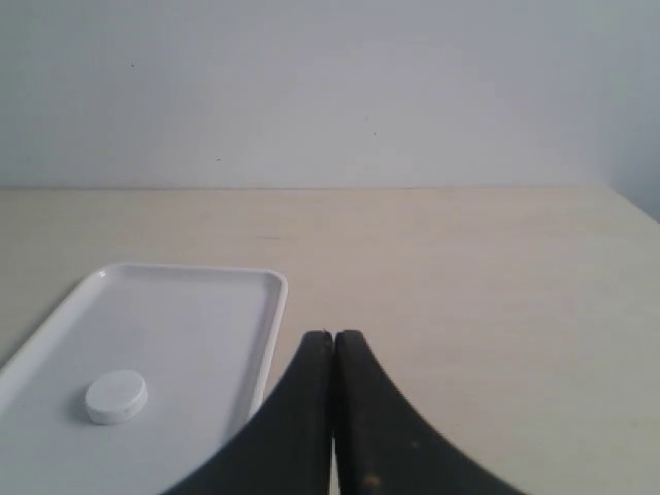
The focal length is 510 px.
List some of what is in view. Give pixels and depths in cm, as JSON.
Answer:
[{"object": "tray", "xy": [207, 308], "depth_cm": 46.1}, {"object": "bottle cap", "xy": [114, 397], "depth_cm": 35.4}]

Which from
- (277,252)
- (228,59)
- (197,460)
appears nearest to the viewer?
(197,460)

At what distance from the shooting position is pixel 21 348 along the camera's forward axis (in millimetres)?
412

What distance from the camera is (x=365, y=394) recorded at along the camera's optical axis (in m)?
0.087

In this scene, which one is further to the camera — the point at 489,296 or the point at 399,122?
the point at 399,122

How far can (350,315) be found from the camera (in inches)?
17.86

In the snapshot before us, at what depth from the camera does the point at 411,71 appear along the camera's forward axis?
0.626m

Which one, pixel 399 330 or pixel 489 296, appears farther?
pixel 489 296

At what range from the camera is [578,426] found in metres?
0.351

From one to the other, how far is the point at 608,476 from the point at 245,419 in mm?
233

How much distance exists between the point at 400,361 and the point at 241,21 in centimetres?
41.8

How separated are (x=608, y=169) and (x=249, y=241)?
20.05 inches

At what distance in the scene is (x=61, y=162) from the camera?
672 millimetres

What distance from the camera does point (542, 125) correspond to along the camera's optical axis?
2.206ft

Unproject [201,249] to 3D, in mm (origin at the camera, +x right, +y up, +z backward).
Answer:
(-140, -24, -559)

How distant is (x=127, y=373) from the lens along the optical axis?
0.373 metres

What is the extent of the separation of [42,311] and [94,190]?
0.275 meters

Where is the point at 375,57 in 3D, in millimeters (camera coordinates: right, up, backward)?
(57, 205, -614)
